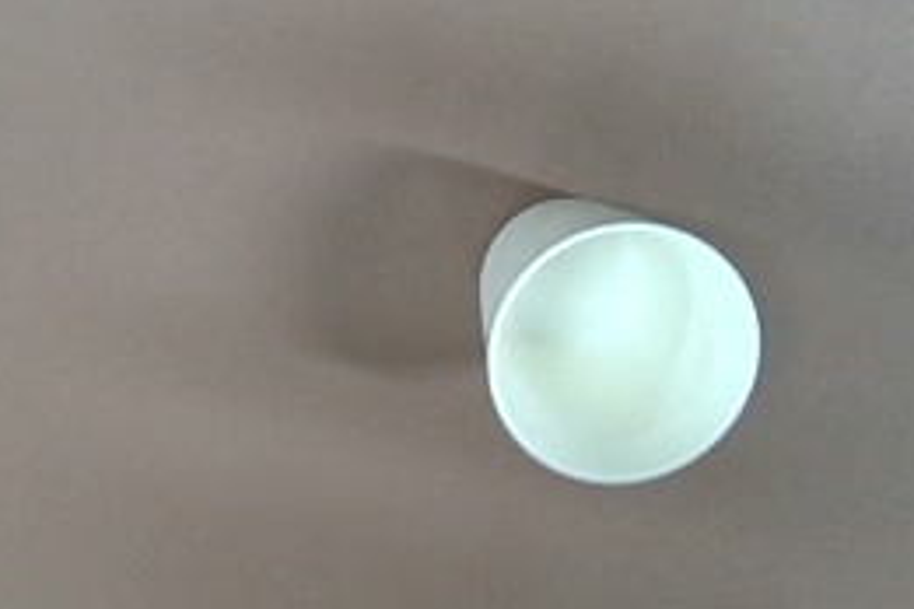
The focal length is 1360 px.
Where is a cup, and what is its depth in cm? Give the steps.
Position in the image: (621, 323)
Opposite edges: (485, 343), (758, 343)
Span in pixels = 758 − 485 = 273 px
Real span ≈ 7.7 cm
Depth = focal length × real span / span in pixels = 1360 × 7.7 / 273 = 38.4 cm
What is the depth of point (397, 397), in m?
0.472
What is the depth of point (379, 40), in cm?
43.9
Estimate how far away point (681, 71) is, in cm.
44.3
